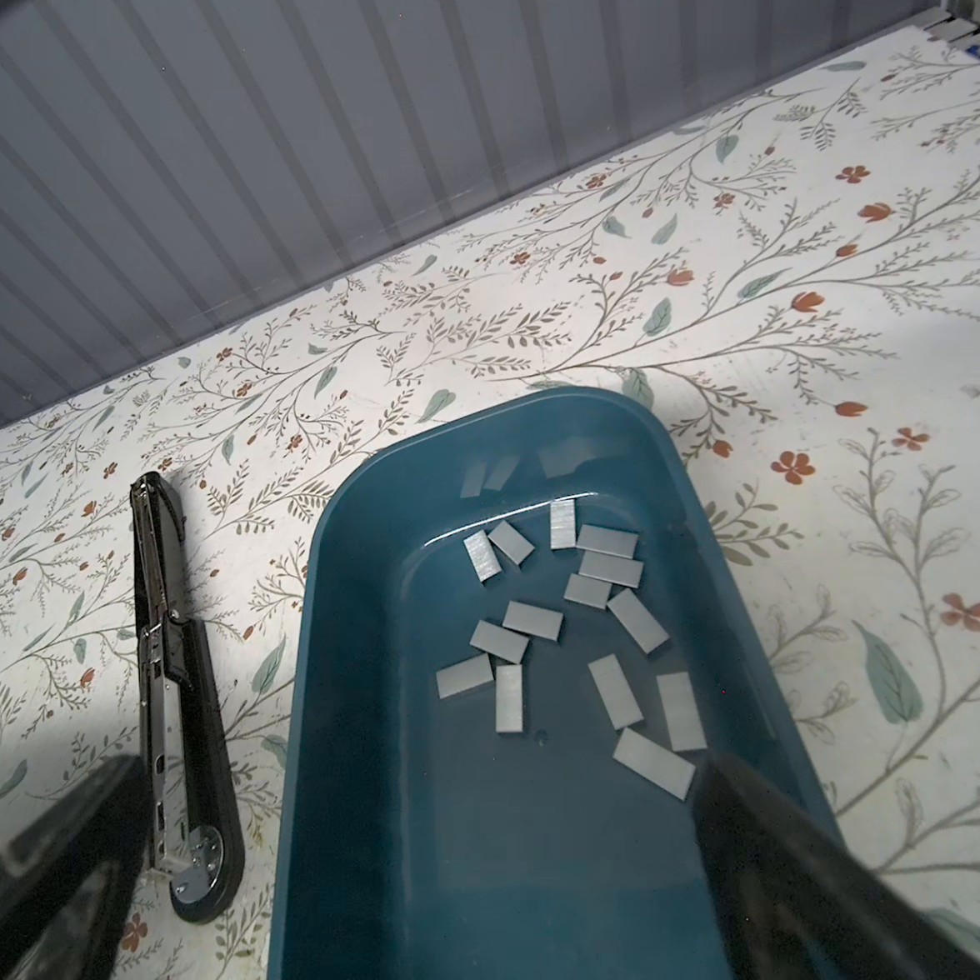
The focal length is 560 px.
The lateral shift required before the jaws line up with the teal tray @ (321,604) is 4.3 cm left.
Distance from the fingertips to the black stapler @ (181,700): 25.5 cm.
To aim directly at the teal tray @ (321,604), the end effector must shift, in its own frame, down.
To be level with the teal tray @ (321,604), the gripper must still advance 13.6 cm.
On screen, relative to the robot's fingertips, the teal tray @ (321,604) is higher.
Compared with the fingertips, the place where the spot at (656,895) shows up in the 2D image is lower.
